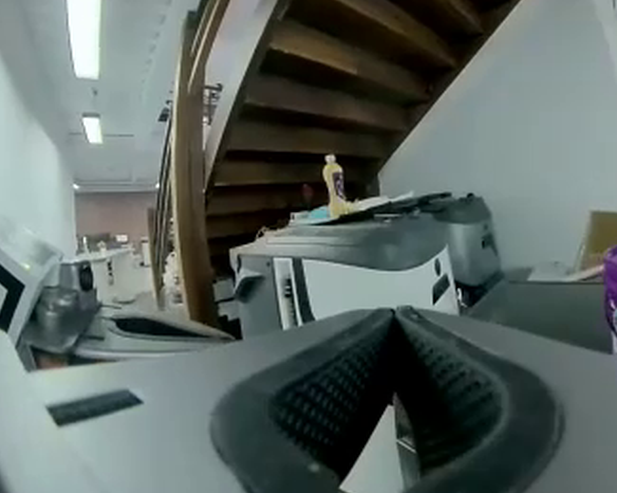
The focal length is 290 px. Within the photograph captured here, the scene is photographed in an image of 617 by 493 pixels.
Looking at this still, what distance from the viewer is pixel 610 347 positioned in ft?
1.013

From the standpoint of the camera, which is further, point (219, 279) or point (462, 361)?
point (219, 279)

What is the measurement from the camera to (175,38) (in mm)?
1875

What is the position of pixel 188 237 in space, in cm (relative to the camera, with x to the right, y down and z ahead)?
(-63.7, -2.9, 157.6)

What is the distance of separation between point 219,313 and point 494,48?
7.551ft

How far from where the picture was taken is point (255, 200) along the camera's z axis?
1.917m

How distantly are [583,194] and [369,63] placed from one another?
136.2 centimetres

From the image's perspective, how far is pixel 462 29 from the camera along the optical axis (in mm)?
1155

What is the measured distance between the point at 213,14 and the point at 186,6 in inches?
20.42

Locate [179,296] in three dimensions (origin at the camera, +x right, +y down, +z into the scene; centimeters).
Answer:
(-79.0, 32.1, 182.6)

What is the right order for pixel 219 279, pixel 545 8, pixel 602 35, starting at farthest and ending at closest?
pixel 219 279
pixel 545 8
pixel 602 35

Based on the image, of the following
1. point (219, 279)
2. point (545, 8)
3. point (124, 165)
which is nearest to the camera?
point (545, 8)

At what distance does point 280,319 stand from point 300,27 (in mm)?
1123

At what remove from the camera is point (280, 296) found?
85.8 centimetres

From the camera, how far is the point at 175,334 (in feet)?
0.708

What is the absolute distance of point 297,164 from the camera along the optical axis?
1825 mm

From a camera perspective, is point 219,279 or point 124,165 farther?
point 124,165

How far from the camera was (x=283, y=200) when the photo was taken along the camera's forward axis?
2017 mm

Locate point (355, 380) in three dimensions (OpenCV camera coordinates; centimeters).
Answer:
(1.3, 4.2, 8.8)

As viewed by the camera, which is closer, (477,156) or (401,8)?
(401,8)

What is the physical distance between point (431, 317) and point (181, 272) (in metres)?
1.656

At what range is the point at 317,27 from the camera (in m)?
1.053

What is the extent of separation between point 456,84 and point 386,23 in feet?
2.455
